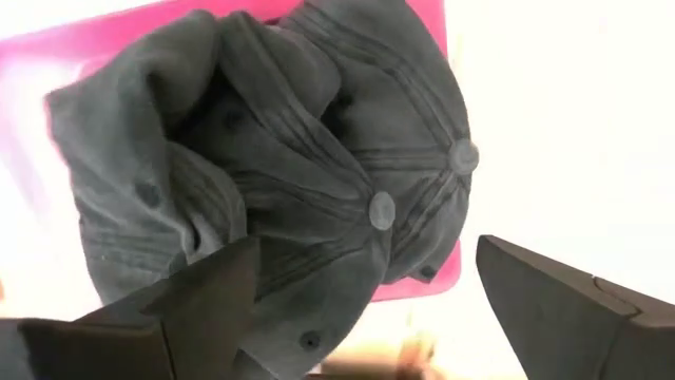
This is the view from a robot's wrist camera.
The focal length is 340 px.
Please tell me the depth of the surface at (654, 285) as seen from the camera. Measure in m. Round it. Answer: 0.28 metres
Distance of the surface at (372, 64) relative to the surface at (325, 21)? Measure in m. Round it. Answer: 0.03 metres
Estimate how far from the lens the surface at (139, 167) is. Measure in m. Round it. Answer: 0.11 metres
Tell me whether the surface at (488, 328) is closer to the camera than the surface at (269, 181). Answer: nope
distance camera the surface at (325, 21)
Measure in m. Round it. Answer: 0.16 metres
When you look at this photo, can you tell me which of the two, the surface at (618, 303) or the surface at (372, 64), is positioned farther away from the camera that took it? Answer: the surface at (372, 64)
How far does the surface at (654, 285) sit from the surface at (488, 328)? Measure in m. Round it. Answer: 0.14 metres
